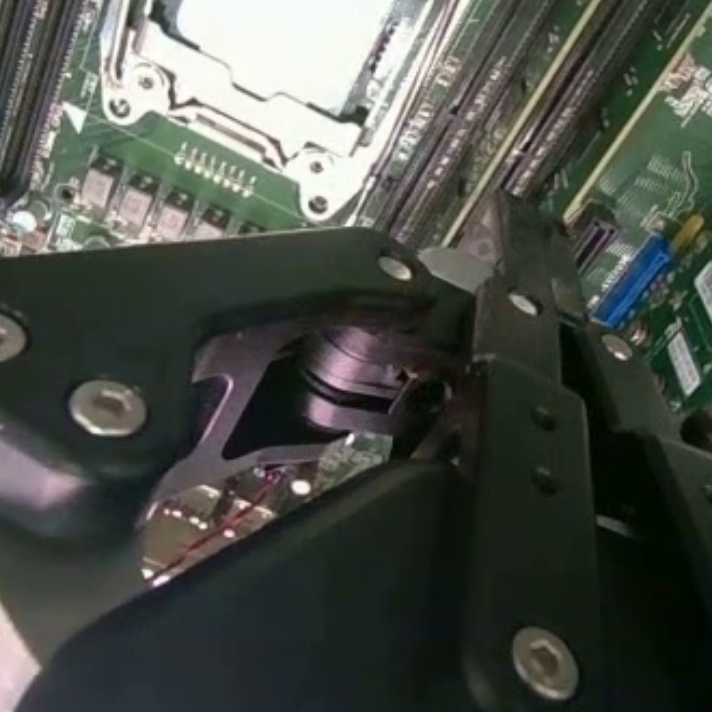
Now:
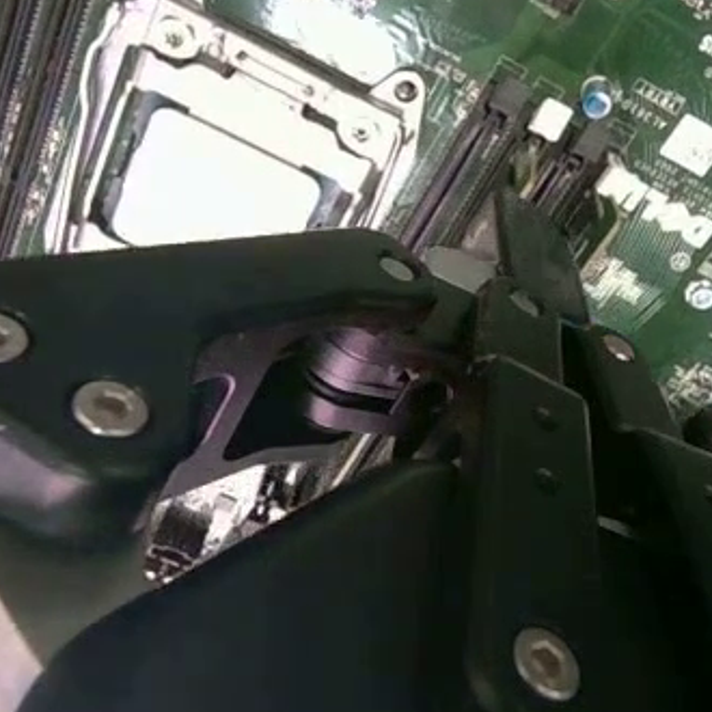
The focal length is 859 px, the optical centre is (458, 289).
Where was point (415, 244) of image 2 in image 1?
[489, 56]
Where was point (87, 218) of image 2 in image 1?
[148, 18]
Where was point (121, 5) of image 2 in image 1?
out of view
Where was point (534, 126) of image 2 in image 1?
out of view
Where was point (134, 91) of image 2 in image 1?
out of view
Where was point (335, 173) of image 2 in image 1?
out of view
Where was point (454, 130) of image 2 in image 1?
out of view
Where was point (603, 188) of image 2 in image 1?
out of view
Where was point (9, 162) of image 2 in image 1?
out of view
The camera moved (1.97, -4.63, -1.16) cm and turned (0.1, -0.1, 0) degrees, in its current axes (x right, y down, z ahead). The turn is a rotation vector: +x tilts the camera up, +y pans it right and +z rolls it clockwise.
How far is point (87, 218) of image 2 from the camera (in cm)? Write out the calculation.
Match in image 1: (148, 18)
Lens distortion: small
With the camera's turn undone = (148, 18) rotated by (-0.1, 0.1, 0) degrees = (150, 20)
Disparity in y = 20 - 218 = -198 px
Pixels from centre = 20 - 289 = -269 px
Depth = (focal length * move down - pixels from centre * move ahead) / disparity = (859 * (-4.63) - (-269) * (-1.16)) / (-198) = (-3977.17 - 312.04) / (-198) = -4289.21 / (-198) = 21.7 cm
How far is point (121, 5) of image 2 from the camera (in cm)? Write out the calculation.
Match in image 1: out of view, so can't triangulate
Depth ≈ 18.7 cm
